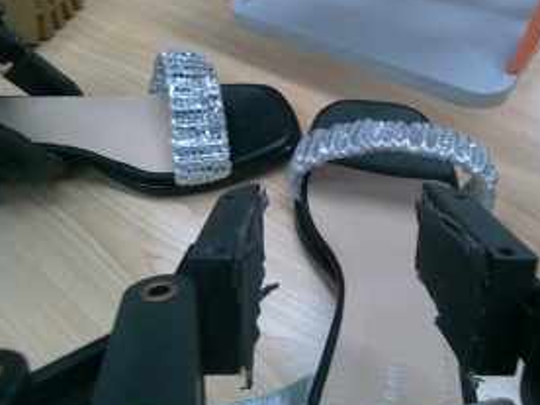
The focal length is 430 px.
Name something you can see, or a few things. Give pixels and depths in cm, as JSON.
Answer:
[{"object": "grey two-tier shelf", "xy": [419, 26], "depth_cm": 31.6}]

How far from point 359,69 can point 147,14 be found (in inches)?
8.39

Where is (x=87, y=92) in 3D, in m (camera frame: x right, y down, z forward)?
(-0.137, -0.083, 0.330)

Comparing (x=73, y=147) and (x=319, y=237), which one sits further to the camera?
(x=73, y=147)

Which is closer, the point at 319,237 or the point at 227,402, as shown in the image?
the point at 227,402

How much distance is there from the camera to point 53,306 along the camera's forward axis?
0.218 metres

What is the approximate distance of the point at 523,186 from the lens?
0.222 m

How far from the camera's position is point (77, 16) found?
410mm

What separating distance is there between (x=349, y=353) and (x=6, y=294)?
0.587 ft

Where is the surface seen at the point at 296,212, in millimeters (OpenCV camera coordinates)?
(15, 5, 228)

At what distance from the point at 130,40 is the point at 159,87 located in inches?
4.46

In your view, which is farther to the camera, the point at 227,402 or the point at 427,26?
the point at 427,26

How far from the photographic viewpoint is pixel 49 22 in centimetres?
38.2

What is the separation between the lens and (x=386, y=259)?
0.608ft

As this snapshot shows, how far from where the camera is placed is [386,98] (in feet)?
0.922

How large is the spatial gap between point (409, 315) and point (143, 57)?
294 millimetres

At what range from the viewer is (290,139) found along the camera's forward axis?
9.73 inches

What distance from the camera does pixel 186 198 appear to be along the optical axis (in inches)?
9.83
